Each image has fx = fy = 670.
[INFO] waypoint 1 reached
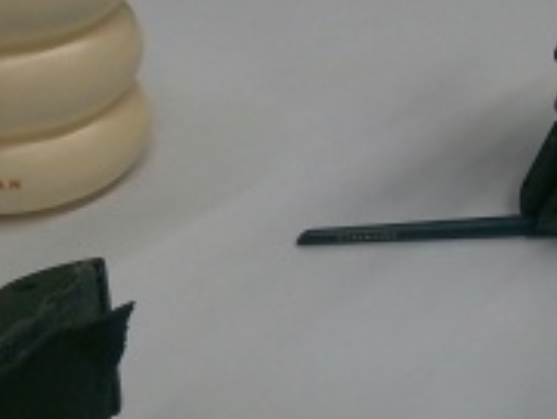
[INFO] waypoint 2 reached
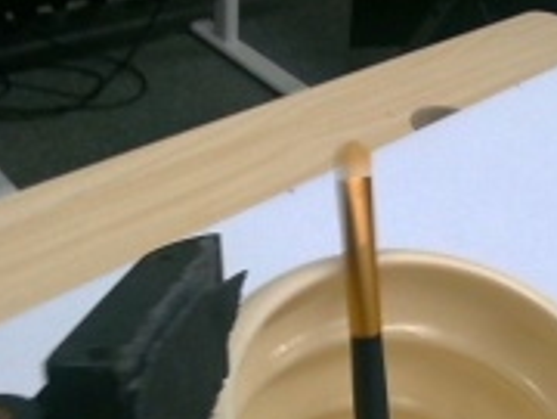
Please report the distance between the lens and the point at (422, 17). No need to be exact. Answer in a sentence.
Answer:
The range from the camera to the point at (422, 17) is 1599 mm.
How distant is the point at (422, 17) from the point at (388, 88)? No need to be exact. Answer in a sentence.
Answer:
The 3D distance between the point at (388, 88) and the point at (422, 17) comes to 1219 mm.
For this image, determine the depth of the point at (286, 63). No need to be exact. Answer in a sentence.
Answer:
The range from the camera to the point at (286, 63) is 1899 mm.
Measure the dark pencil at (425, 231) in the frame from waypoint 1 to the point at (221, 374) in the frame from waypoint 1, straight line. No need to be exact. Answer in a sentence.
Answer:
The actual distance between the dark pencil at (425, 231) in the frame from waypoint 1 and the point at (221, 374) in the frame from waypoint 1 is close to 103 mm.
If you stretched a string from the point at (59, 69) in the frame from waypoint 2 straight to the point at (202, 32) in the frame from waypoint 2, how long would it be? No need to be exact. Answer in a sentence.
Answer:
The vector from the point at (59, 69) in the frame from waypoint 2 to the point at (202, 32) in the frame from waypoint 2 has a length of 400 mm.
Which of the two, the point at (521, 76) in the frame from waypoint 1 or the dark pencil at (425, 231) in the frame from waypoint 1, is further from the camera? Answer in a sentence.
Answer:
Between the point at (521, 76) in the frame from waypoint 1 and the dark pencil at (425, 231) in the frame from waypoint 1, the one lying at greater depth is the point at (521, 76) in the frame from waypoint 1.
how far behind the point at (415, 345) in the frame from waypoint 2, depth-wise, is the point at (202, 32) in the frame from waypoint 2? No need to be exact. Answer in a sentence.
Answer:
How much farther the point at (202, 32) in the frame from waypoint 2 is than the point at (415, 345) in the frame from waypoint 2 from the camera: 1813 mm.
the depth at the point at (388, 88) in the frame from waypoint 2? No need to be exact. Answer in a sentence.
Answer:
The estimated depth of the point at (388, 88) in the frame from waypoint 2 from the camera is 471 mm.
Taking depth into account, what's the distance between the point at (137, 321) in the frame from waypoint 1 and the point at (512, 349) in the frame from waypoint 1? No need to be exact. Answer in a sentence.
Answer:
Going straight from the point at (137, 321) in the frame from waypoint 1 to the point at (512, 349) in the frame from waypoint 1 covers 128 mm.
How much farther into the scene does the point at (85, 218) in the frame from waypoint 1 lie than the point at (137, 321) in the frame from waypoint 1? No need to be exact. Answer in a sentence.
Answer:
The difference in camera distance, the point at (85, 218) in the frame from waypoint 1 minus the point at (137, 321) in the frame from waypoint 1, is 43 mm.
